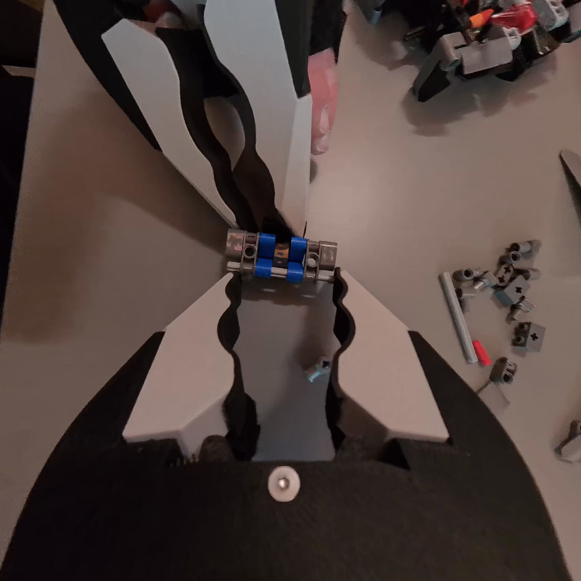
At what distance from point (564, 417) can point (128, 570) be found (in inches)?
9.02

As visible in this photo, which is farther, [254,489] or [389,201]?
[389,201]

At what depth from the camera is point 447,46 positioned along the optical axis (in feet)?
0.511

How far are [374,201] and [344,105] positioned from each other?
6.8 cm

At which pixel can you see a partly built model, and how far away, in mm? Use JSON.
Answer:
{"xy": [493, 37], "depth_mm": 167}

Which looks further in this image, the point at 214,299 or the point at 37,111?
the point at 37,111

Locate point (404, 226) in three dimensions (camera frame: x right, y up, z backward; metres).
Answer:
(0.071, 0.040, -0.172)

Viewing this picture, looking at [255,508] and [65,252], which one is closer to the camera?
[255,508]

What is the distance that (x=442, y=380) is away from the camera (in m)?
0.075

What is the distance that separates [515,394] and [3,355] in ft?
0.944

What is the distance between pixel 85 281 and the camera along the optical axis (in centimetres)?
14.7

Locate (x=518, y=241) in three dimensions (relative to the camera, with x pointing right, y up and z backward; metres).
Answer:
(0.147, 0.031, -0.177)

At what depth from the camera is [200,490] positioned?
0.047 metres

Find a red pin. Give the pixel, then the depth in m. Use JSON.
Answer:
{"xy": [481, 353], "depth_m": 0.159}

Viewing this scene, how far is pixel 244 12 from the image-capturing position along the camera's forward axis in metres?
0.089

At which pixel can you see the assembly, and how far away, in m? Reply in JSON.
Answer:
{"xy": [280, 255], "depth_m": 0.138}

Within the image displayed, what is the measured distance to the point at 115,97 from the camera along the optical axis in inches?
4.51

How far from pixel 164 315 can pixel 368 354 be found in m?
0.116

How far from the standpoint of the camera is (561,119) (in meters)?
0.195

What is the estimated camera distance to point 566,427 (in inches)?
6.35
